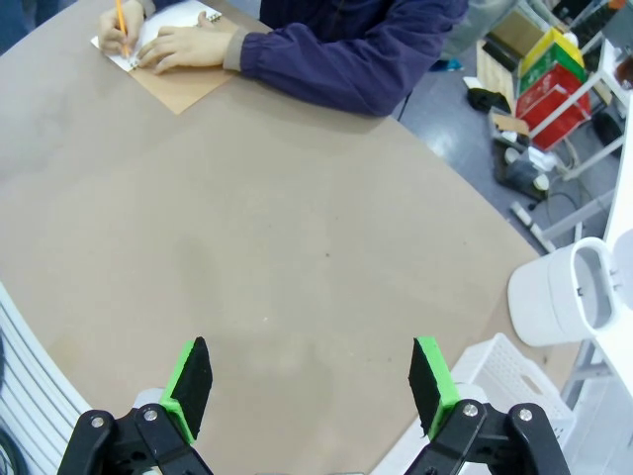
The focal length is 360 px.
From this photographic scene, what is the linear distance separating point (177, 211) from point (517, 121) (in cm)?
199.3

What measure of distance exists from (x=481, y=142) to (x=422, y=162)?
1.501m

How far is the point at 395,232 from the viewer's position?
1.580ft

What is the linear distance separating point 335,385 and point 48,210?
0.442m

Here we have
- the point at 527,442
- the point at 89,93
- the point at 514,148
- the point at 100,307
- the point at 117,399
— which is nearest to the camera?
the point at 527,442

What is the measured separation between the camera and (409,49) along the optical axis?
17.86 inches

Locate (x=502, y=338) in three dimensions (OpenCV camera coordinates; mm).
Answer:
(227, 114, 387)

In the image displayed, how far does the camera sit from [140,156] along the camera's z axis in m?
0.441

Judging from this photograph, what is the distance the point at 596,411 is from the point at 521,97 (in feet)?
5.919

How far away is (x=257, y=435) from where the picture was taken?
369mm

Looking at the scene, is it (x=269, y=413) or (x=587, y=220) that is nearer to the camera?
(x=269, y=413)

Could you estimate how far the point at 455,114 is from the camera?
1.775 meters

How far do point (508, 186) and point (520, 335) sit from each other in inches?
58.55

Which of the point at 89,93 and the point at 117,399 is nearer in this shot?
the point at 117,399

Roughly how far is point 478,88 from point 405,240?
1.787 meters

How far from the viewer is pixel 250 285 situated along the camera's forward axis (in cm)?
42.1

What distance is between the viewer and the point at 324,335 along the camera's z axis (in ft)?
1.380

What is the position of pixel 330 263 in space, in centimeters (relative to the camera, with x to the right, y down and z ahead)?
(1.8, 2.3, 45.0)

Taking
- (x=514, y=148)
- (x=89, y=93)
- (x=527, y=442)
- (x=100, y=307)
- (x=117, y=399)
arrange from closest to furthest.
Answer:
(x=527, y=442)
(x=117, y=399)
(x=100, y=307)
(x=89, y=93)
(x=514, y=148)

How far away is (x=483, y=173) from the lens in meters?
1.699

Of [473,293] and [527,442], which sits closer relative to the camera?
[527,442]

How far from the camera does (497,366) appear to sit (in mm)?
427

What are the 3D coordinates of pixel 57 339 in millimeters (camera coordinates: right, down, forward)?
(-317, 116, 349)
